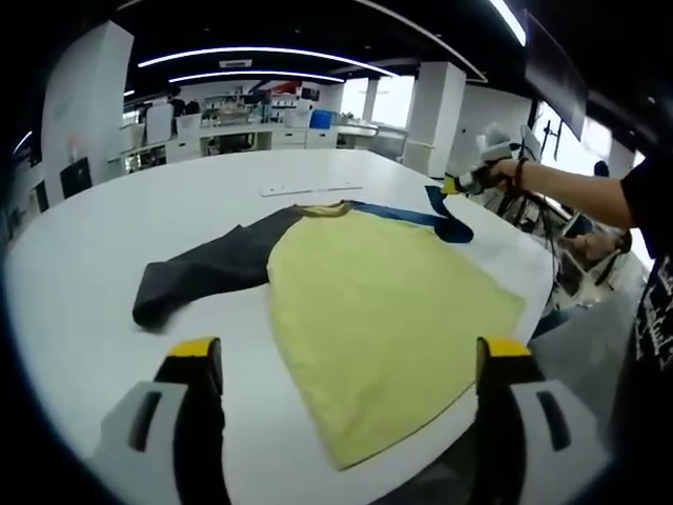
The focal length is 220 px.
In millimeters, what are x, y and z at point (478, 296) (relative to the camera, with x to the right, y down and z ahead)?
(215, 79, 308)

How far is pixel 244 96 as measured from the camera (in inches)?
181.98

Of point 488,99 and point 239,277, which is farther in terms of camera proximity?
point 488,99

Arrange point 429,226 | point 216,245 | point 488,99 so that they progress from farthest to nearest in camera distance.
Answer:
point 488,99 > point 429,226 > point 216,245

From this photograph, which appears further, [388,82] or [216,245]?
[388,82]

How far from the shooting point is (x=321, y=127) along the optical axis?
2.494 m

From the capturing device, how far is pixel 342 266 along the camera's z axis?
326 millimetres

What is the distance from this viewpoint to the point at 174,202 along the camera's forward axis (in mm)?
439

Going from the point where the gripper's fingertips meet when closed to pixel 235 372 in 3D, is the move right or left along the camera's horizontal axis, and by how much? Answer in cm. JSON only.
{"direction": "left", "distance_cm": 10.5}

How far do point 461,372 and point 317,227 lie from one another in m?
0.331

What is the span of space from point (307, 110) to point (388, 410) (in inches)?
109.12

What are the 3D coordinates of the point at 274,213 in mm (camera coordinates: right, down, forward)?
(-147, -70, 435)

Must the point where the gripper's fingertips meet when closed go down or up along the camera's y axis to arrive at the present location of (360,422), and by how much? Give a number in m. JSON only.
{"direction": "down", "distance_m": 0.103}

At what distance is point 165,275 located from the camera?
230 mm

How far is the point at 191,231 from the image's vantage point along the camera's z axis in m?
0.346

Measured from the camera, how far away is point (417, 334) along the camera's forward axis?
242mm

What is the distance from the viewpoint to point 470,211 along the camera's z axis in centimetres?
65.0

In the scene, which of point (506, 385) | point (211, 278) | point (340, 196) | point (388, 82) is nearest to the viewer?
point (506, 385)

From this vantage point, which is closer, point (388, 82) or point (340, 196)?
point (340, 196)

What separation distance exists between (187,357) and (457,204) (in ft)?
2.601

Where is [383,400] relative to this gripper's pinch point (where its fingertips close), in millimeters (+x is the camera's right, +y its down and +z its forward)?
(37, 93, 46)

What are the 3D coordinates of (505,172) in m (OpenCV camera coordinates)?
(0.293, -0.139, 0.314)

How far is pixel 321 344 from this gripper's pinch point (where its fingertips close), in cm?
10.9

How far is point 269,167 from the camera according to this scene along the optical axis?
731 mm

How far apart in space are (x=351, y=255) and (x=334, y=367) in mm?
190

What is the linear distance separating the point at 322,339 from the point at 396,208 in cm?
39.1

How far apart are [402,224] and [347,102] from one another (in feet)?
25.172
